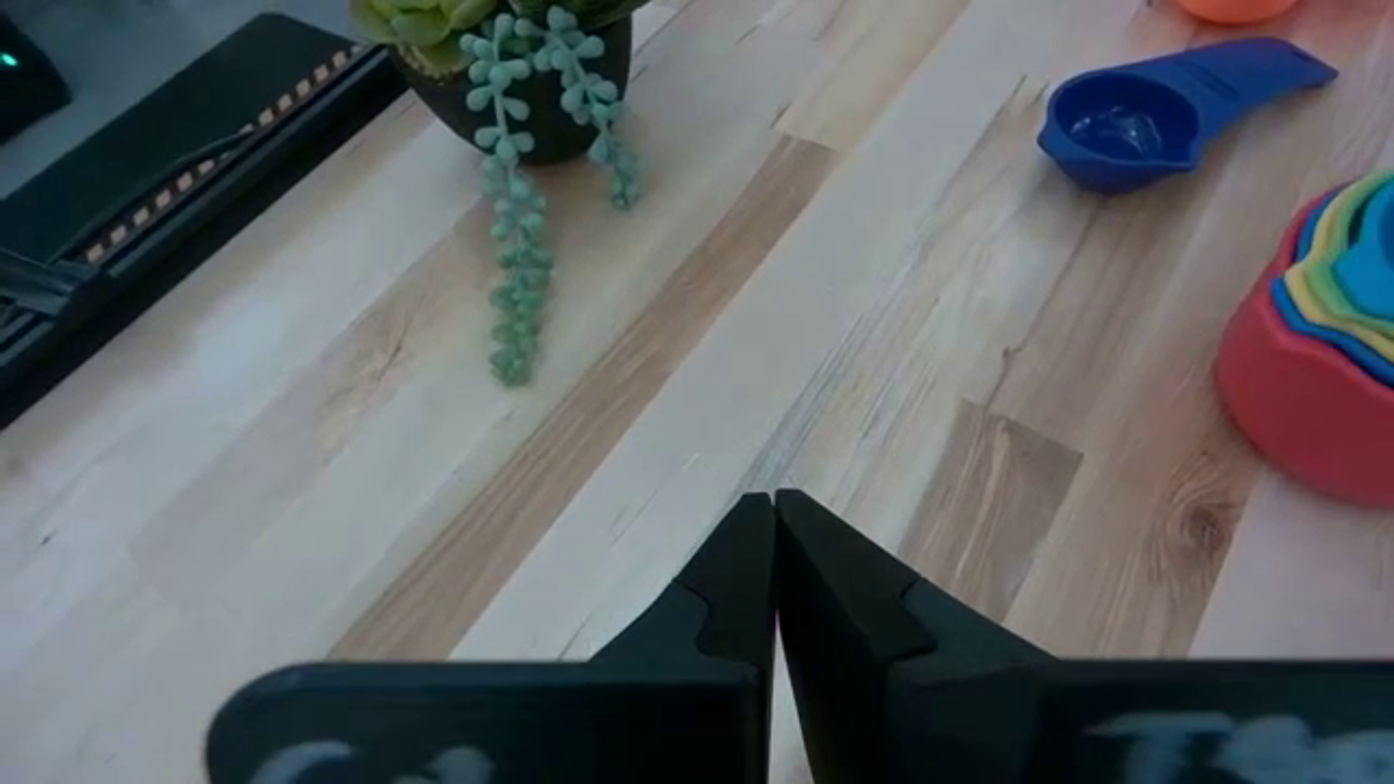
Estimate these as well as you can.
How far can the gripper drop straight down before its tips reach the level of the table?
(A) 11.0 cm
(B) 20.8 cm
(A) 11.0 cm

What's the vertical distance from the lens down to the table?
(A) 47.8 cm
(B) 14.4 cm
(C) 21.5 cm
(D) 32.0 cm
(C) 21.5 cm

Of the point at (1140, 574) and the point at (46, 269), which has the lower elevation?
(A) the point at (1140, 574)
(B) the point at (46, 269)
(A) the point at (1140, 574)

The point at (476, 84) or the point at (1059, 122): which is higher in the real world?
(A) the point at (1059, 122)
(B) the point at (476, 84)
(B) the point at (476, 84)

